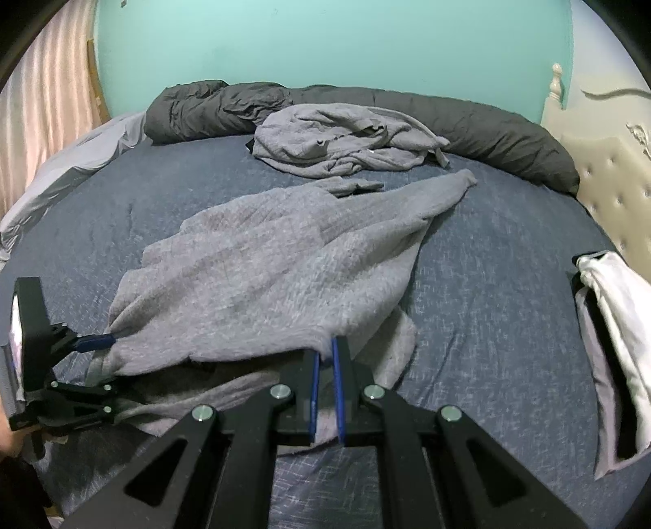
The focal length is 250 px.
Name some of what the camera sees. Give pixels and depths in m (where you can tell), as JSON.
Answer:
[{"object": "teal wall", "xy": [326, 41]}, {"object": "rolled dark grey duvet", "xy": [488, 134], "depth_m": 0.552}, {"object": "blue bedspread", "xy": [508, 325], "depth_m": 0.263}, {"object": "grey sweater", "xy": [277, 276], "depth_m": 0.234}]

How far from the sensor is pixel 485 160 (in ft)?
2.002

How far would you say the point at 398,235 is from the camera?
0.995ft

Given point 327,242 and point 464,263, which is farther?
point 464,263

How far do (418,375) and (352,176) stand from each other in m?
0.440

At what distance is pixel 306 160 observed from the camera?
1.665ft

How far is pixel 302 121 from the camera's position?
55.3cm

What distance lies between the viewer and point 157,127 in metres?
0.694

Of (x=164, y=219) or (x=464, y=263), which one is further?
(x=164, y=219)

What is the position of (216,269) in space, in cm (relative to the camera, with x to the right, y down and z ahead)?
(-10.8, -1.1, 23.2)

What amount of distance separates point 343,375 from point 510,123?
93.2 cm

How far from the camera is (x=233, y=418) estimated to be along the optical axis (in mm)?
68

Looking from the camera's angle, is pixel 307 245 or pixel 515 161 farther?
pixel 515 161

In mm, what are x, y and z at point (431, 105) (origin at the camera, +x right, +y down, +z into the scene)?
(339, -561, 607)

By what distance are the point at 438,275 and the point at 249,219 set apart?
26.9 centimetres

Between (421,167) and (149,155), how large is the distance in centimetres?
96.4

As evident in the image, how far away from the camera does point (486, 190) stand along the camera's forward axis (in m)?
0.516

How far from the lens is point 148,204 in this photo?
44.8 centimetres
